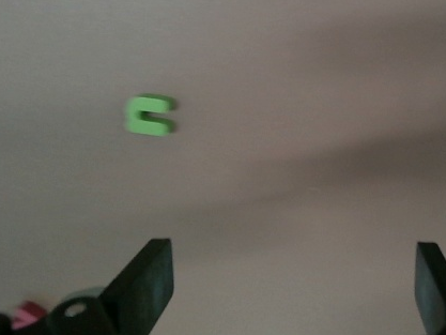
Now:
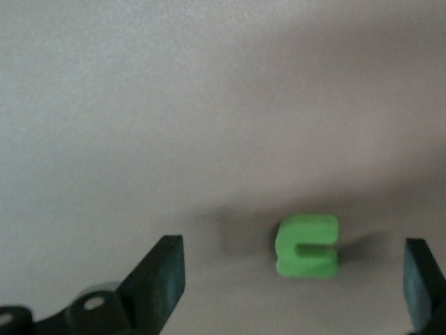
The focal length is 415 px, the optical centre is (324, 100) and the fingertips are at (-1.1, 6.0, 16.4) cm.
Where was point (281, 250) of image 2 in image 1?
[129, 114]
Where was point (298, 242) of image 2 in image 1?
[141, 110]
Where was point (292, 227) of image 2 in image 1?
[137, 100]
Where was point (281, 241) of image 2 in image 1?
[129, 108]
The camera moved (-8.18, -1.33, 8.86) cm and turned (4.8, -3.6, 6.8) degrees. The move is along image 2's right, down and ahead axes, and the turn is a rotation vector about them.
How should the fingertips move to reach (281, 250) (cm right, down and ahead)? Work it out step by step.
Match in image 1: (129, 114)
Lens distortion: small
With the camera's turn undone = (129, 114) rotated by (-4.8, 3.6, -6.8) degrees = (163, 169)
Parallax in x = 163 − 281 = -118 px
Pixels from centre = 163 − 324 = -161 px
Depth = (focal length × move right − pixels from centre × move ahead) / parallax = (415 × (-8.18) − (-161) × 8.86) / (-118) = (-3394.7 − (-1426.46)) / (-118) = -1968.24 / (-118) = 16.7 cm
Right of the camera = (x − centre x) × depth / focal length = (281 − 324) × 16.7 / 415 = -1.7 cm
Down from the camera = (y − centre y) × depth / focal length = (250 − 100) × 16.7 / 415 = 6.0 cm
Offset = (right, down, depth) − fingertips = (-1.7, 6.0, 16.7) − (-1.1, 6.0, 16.4) = (-0.6, 0.0, 0.3) cm
Between the fingers? yes
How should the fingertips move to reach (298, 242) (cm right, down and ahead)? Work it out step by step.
Match in image 1: (141, 110)
Lens distortion: small
With the camera's turn undone = (141, 110) rotated by (-4.8, 3.6, -6.8) degrees = (174, 164)
Parallax in x = 174 − 298 = -124 px
Pixels from centre = 174 − 324 = -150 px
Depth = (focal length × move right − pixels from centre × move ahead) / parallax = (415 × (-8.18) − (-150) × 8.86) / (-124) = (-3394.7 − (-1329)) / (-124) = -2065.7 / (-124) = 16.7 cm
Right of the camera = (x − centre x) × depth / focal length = (298 − 324) × 16.7 / 415 = -1.0 cm
Down from the camera = (y − centre y) × depth / focal length = (242 − 100) × 16.7 / 415 = 5.7 cm
Offset = (right, down, depth) − fingertips = (-1.0, 5.7, 16.7) − (-1.1, 6.0, 16.4) = (0.1, -0.3, 0.3) cm
Between the fingers? yes
